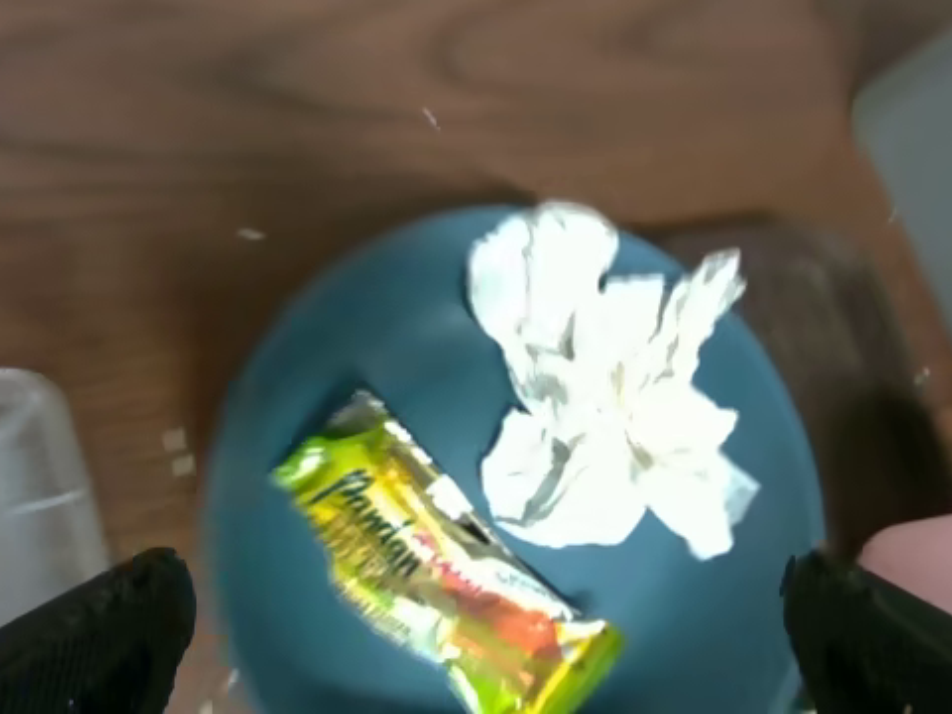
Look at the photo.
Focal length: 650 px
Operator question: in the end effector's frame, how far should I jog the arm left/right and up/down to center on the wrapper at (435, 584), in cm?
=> In the gripper frame, pointing the fingers straight at the wrapper at (435, 584) calls for a shift of 1.6cm to the left and 8.8cm down.
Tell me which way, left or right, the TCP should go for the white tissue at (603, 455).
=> Right for the white tissue at (603, 455).
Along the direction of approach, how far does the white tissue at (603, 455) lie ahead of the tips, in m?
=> I'd say 0.122m.
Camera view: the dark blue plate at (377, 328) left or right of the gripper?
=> It's left for the dark blue plate at (377, 328).
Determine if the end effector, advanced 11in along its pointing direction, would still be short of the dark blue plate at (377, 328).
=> no
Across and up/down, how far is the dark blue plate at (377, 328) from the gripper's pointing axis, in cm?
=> Move the gripper 3.8cm to the left and 2.0cm down.
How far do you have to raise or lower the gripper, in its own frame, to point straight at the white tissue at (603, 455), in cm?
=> For the arm to point straight at the white tissue at (603, 455), its up/down shift in the end effector's frame is 6.2cm down.
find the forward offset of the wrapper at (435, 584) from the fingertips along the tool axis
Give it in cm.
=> About 8.6cm, forward only.
